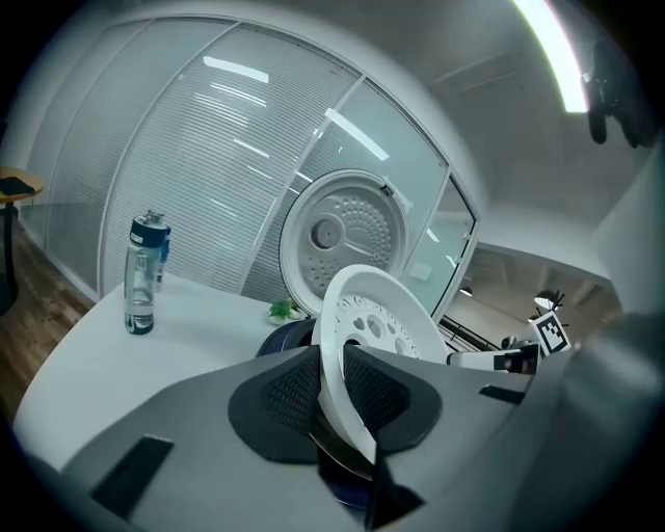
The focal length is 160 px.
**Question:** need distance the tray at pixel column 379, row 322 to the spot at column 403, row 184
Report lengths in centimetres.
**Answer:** 125.0cm

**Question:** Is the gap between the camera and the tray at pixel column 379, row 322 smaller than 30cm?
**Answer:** yes

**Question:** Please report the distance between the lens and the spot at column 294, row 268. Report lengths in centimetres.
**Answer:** 22.6cm

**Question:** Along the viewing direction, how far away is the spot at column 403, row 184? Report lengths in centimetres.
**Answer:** 106.9cm

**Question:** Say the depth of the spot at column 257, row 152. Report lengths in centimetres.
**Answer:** 70.0cm

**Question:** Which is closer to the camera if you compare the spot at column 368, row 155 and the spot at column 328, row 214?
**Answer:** the spot at column 328, row 214

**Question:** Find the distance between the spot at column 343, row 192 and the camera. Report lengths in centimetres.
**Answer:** 23.6cm

